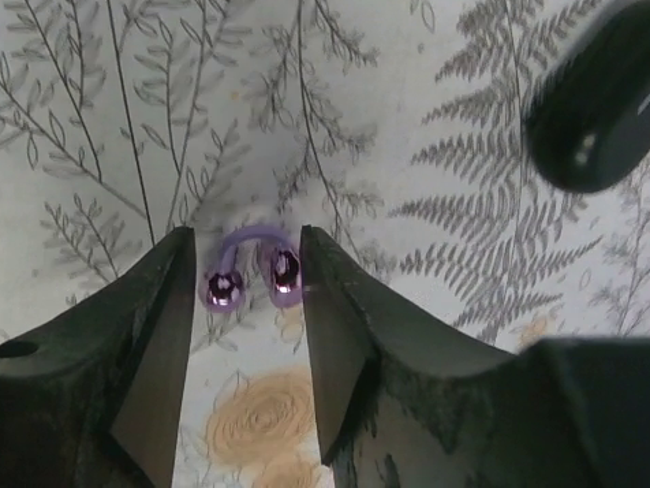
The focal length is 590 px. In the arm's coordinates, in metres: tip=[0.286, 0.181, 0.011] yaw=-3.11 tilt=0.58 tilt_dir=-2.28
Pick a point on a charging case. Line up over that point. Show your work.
Charging case: at (616, 97)
Where the gripper would land: (231, 219)
Offset right in the picture ≈ 0.112 m
Offset up in the picture ≈ 0.024 m
Picture right, in the arm's axes = (cos(yaw), sin(yaw)) = (cos(-3.11), sin(-3.11)) = (-1.000, -0.032)
Picture up, in the arm's axes = (-sin(yaw), cos(yaw)) = (0.032, -1.000)
Move = offset right × picture right + offset up × picture up = 0.112 × (-1.000, -0.032) + 0.024 × (0.032, -1.000) = (-0.111, -0.028) m
Goal = tip + move = (0.286, 0.181) + (-0.111, -0.028) = (0.175, 0.153) m
Length of the move = √((-0.111)² + (-0.028)²) = 0.114 m
Lined up before the move (within 0.02 m)? 0.114 ≥ 0.02, so no
